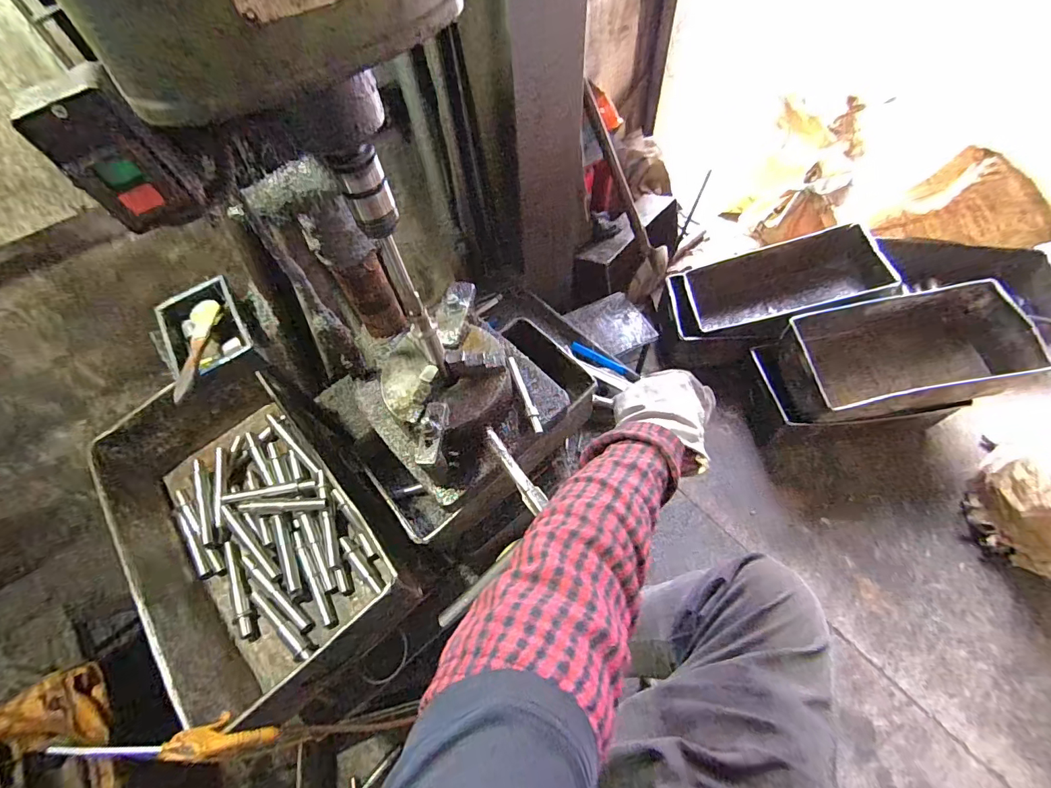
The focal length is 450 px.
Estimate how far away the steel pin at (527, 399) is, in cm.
72.3
